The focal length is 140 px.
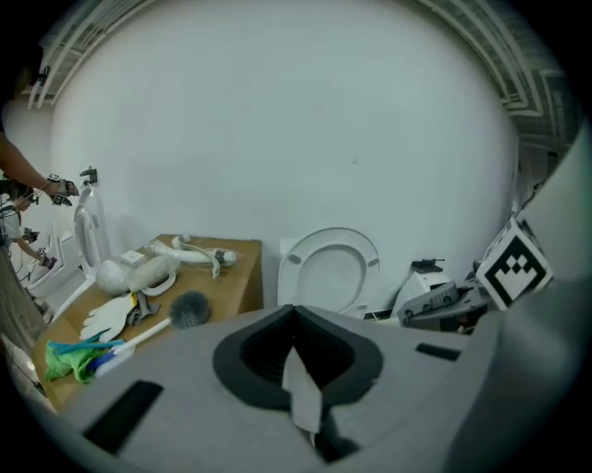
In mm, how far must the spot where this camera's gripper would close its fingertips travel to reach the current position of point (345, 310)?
481

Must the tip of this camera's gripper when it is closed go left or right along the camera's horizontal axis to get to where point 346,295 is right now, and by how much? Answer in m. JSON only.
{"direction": "right", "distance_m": 0.183}

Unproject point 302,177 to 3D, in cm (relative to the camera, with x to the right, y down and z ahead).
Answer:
(3.1, -23.9, 54.2)

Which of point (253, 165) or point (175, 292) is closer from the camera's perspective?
point (175, 292)

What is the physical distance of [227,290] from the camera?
36.1 cm

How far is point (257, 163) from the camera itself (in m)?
0.51

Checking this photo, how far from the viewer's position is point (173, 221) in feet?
1.88

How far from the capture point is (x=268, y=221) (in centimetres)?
60.5

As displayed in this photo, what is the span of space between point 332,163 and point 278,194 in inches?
10.05

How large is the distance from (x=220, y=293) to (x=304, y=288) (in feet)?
0.88

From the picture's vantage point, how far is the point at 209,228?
60.1 centimetres

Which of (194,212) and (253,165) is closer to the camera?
(253,165)

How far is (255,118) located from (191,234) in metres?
0.60

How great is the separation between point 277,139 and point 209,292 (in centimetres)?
58.2

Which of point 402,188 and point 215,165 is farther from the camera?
point 402,188

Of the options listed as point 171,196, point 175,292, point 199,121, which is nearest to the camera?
point 175,292

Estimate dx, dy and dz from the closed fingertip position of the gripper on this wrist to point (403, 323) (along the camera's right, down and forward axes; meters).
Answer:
(0.163, 0.085, 0.055)

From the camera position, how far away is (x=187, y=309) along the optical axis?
0.23m

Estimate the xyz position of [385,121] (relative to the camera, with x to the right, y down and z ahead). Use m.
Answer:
(0.399, -0.511, 0.450)

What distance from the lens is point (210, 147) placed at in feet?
1.54

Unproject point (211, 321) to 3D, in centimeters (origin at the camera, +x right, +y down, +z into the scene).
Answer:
(-19.4, 19.7, 26.5)

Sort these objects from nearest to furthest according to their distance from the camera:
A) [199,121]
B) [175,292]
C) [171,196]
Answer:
[175,292]
[199,121]
[171,196]

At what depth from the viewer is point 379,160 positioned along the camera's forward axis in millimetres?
520

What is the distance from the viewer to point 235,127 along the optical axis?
449 millimetres

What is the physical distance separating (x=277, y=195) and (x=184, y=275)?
46.1cm

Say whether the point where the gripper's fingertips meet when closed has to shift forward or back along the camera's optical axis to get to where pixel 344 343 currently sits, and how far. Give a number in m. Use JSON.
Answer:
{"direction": "back", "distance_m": 0.054}

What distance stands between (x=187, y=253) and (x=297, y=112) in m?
0.69
